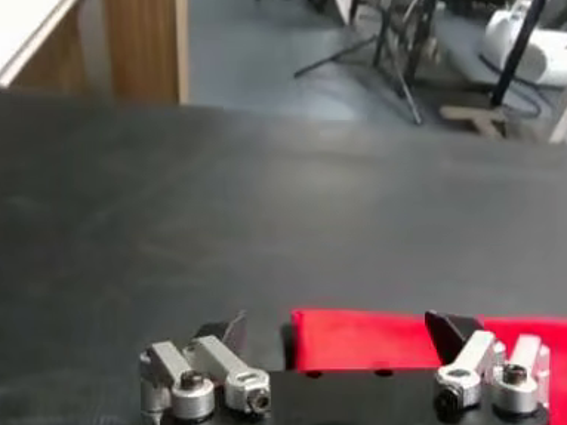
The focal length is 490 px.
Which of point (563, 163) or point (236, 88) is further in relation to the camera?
point (236, 88)

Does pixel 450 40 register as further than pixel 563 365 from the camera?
Yes

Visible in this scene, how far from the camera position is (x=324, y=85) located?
224.2 centimetres

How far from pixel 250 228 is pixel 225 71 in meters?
2.058

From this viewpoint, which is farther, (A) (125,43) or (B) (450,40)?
(B) (450,40)

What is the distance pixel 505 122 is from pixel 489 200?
202.6 centimetres

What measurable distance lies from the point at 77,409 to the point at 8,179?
0.540ft

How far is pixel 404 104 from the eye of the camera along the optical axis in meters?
2.181

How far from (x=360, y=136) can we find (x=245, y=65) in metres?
2.017

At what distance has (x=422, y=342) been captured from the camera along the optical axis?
0.261m

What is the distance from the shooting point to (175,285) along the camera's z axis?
10.31 inches

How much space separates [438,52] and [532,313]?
271.5 centimetres

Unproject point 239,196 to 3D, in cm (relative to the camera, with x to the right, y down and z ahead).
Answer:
(-2.8, -1.1, 32.2)

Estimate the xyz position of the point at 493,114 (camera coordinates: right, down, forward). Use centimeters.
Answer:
(98.0, -45.5, 219.1)

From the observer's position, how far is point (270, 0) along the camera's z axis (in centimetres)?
300.8

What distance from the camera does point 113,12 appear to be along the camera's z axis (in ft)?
2.860

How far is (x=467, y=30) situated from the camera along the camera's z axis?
10.204ft

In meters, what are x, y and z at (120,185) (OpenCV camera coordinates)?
(-0.102, -0.017, 0.316)

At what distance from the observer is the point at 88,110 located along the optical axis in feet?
1.226

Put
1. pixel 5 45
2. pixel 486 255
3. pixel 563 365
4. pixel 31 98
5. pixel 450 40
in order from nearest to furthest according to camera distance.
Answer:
pixel 563 365 < pixel 486 255 < pixel 31 98 < pixel 5 45 < pixel 450 40

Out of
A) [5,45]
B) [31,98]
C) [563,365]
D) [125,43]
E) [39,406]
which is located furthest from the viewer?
[125,43]

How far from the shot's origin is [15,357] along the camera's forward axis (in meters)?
0.221

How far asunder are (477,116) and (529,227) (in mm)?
2006
